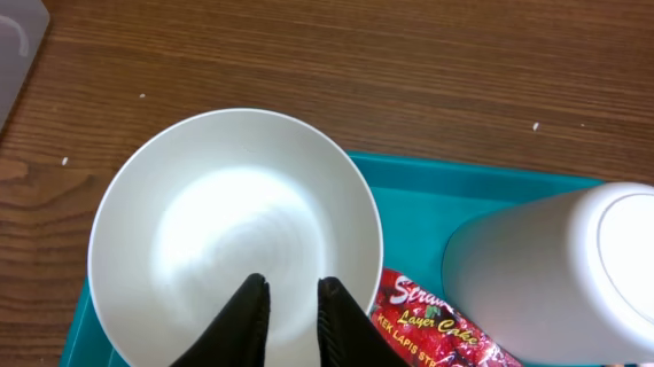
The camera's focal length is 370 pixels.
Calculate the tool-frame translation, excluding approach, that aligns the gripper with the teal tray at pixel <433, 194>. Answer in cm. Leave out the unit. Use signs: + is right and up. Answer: (+8.0, -3.9)
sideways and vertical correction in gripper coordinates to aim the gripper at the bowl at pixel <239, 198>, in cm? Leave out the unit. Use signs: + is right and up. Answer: (-2.9, -3.5)
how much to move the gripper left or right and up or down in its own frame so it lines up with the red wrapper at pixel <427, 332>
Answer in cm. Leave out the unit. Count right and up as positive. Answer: (+6.2, -7.4)
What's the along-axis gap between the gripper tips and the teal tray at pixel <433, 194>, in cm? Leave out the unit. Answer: 11.4
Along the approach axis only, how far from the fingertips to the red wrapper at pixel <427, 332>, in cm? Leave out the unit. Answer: 4.9
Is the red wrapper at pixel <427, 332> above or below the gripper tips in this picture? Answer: below
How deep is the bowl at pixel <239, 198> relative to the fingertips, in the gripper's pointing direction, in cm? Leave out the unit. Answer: 10.1
